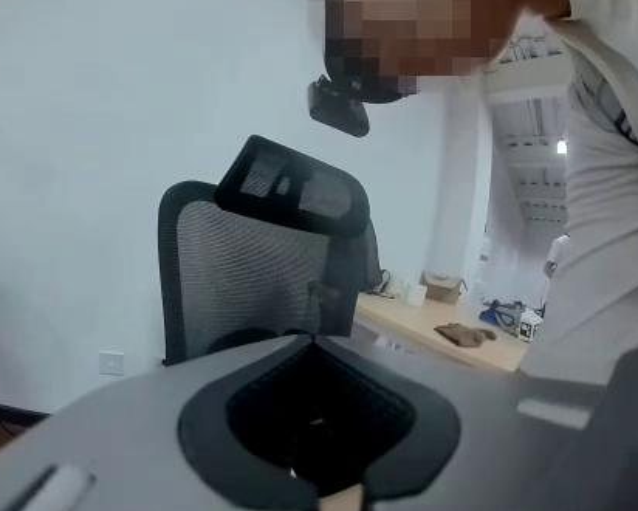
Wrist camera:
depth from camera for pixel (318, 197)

About 50.6 cm.

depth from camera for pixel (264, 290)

About 49.4 cm.

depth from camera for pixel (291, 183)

About 46.6 cm.

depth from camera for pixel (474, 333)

About 62.3 cm.

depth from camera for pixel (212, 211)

About 41.3 cm.

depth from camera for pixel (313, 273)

About 55.1 cm.

